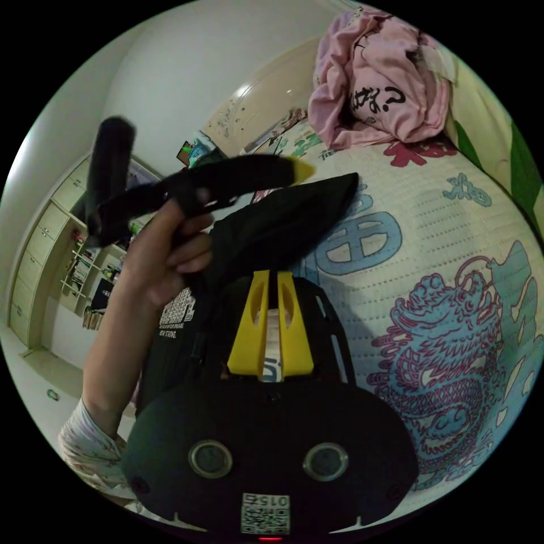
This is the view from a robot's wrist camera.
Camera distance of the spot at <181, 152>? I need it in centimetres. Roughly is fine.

223

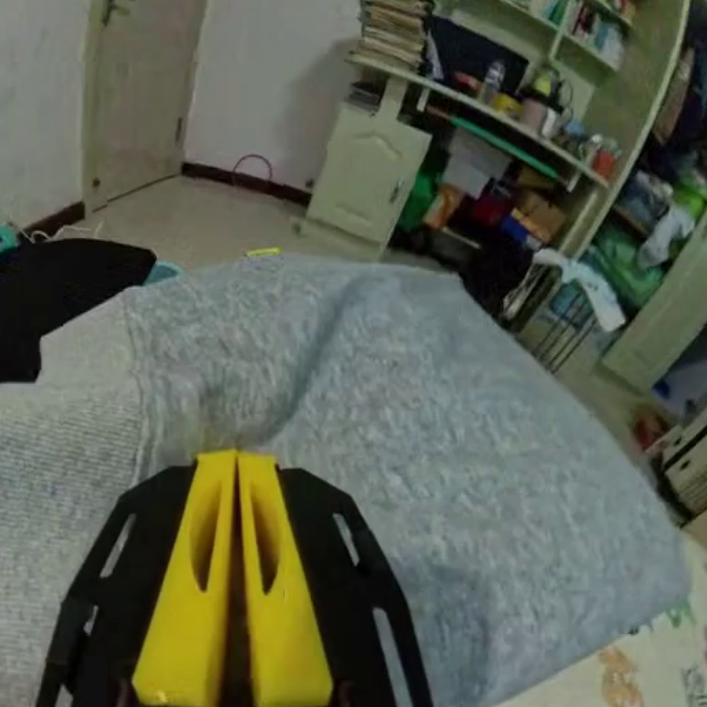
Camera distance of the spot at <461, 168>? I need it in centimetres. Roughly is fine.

286

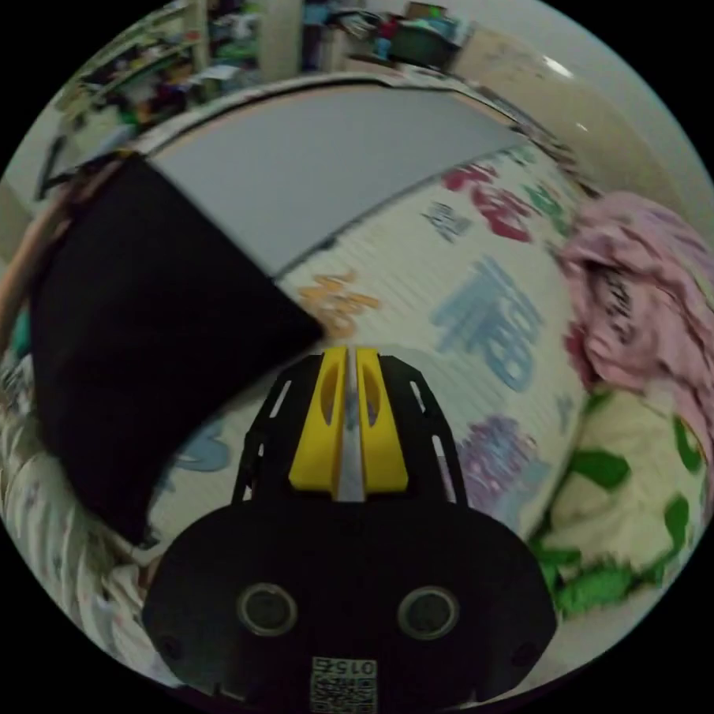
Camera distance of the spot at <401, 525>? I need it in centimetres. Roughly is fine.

4

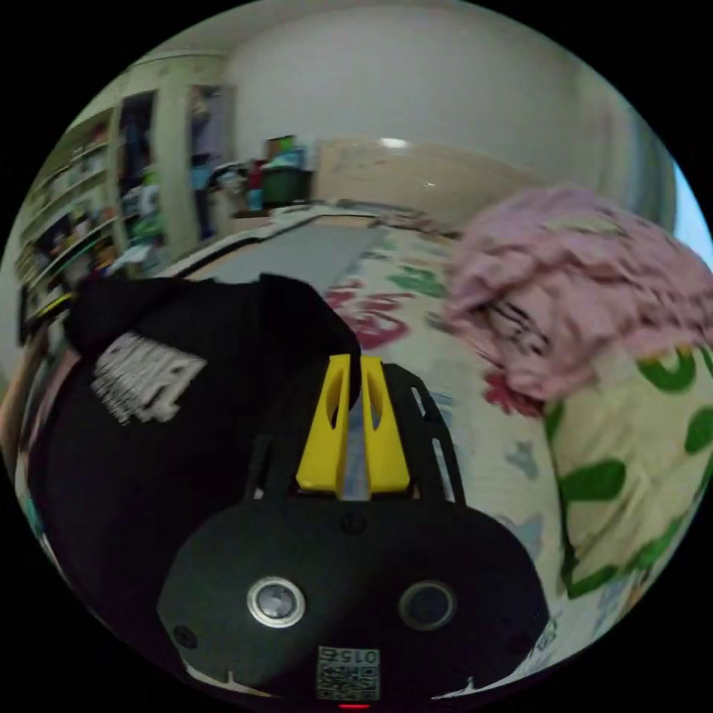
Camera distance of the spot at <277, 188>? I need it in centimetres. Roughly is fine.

188

